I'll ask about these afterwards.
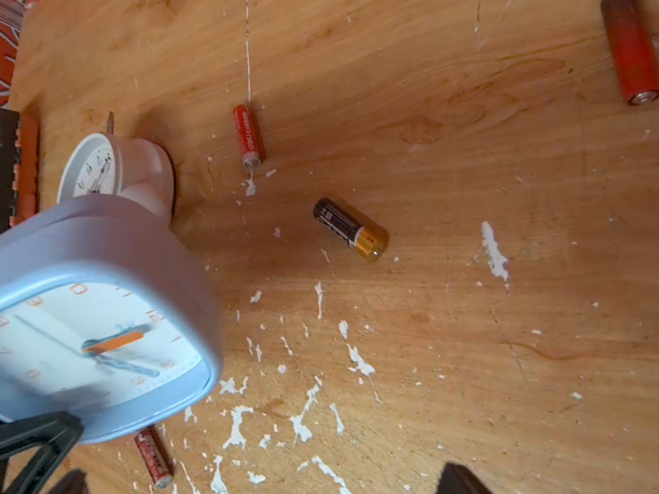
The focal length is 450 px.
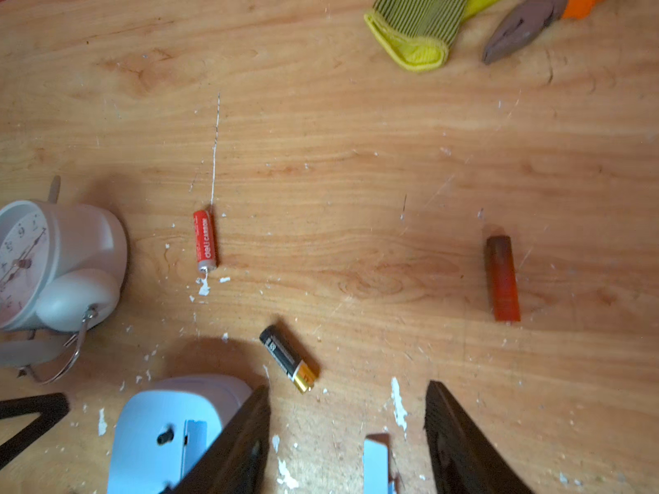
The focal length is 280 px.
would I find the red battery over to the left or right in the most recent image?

left

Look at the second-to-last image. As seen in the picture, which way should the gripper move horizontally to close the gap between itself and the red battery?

right

